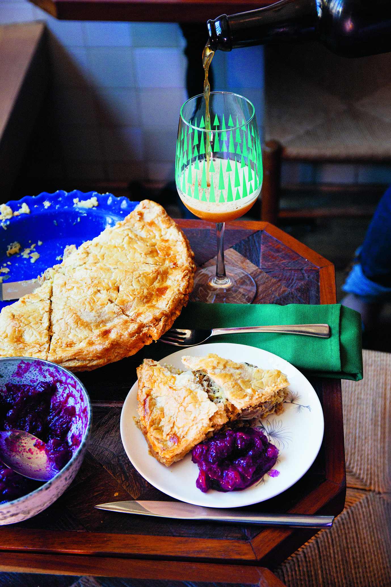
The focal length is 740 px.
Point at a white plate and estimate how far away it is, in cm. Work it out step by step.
Pixel: (277, 429)
Opposite edges: (131, 462), (321, 413)
Apparent span = √((321 − 131)² + (462 − 413)²) = 196 px
Actual span ≈ 18.2 cm
Distance from the camera = focal length × actual span ÷ apparent span = 740 × 18.2 ÷ 196 = 68.7 cm
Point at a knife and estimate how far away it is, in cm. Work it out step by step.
Pixel: (214, 513)
Opposite edges: (95, 506), (330, 522)
Apparent span = √((330 − 95)² + (522 − 506)²) = 236 px
Actual span ≈ 20.9 cm
Distance from the camera = focal length × actual span ÷ apparent span = 740 × 20.9 ÷ 236 = 65.5 cm
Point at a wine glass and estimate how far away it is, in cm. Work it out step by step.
Pixel: (219, 181)
Opposite edges: (216, 91), (224, 303)
Apparent span = √((224 − 216)² + (303 − 91)²) = 212 px
Actual span ≈ 23.0 cm
Distance from the camera = focal length × actual span ÷ apparent span = 740 × 23.0 ÷ 212 = 80.3 cm
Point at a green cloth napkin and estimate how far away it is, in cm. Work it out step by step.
Pixel: (282, 346)
Opposite edges: (175, 321), (360, 344)
Apparent span = √((360 − 175)² + (344 − 321)²) = 186 px
Actual span ≈ 20.0 cm
Distance from the camera = focal length × actual span ÷ apparent span = 740 × 20.0 ÷ 186 = 79.6 cm
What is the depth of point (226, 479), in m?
0.654
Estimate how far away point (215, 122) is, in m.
0.836
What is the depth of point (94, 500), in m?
0.682
